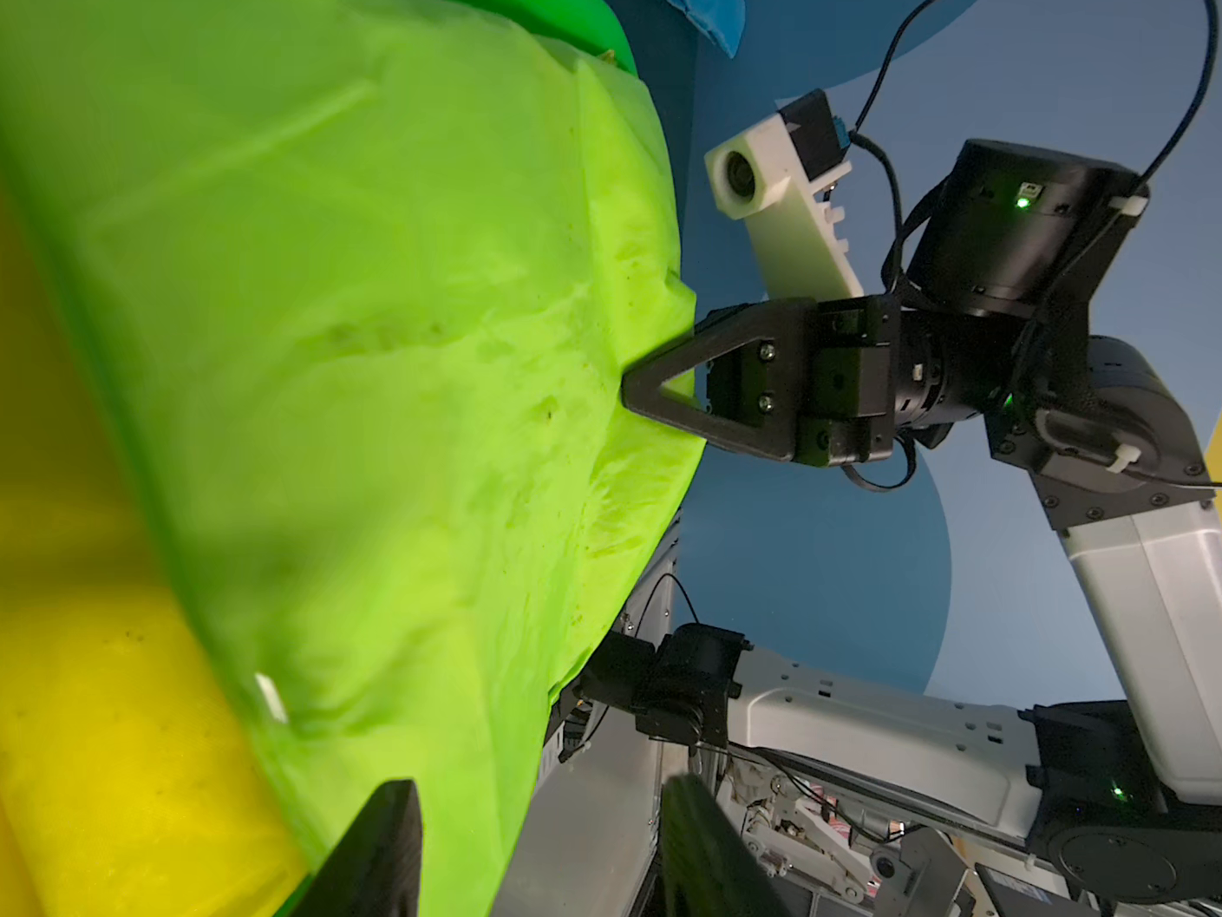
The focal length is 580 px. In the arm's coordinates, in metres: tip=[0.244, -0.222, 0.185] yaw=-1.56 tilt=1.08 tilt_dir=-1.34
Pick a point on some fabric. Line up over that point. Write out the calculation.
Fabric: at (311, 343)
Going straight down, the gripper lands at: (340, 666)
Gap right in the image ≈ 0.005 m (measured parallel to the ground, though from here the point appears left of the landing spot)
Gap up in the image ≈ 0.060 m
Image right, in the arm's axes = (cos(yaw), sin(yaw)) = (cos(-1.56), sin(-1.56)) = (0.011, -1.000)
Image up, in the arm's axes = (-sin(yaw), cos(yaw)) = (1.000, 0.011)
Move = gap right × image right + gap up × image up = 0.005 × (0.011, -1.000) + 0.060 × (1.000, 0.011) = (0.060, -0.004) m
New position = tip + move = (0.244, -0.222) + (0.060, -0.004) = (0.304, -0.226) m
Distance to move = √(0.060² + (-0.004)²) = 0.060 m
Lined up already (within 0.02 m)? 0.060 ≥ 0.02, so no
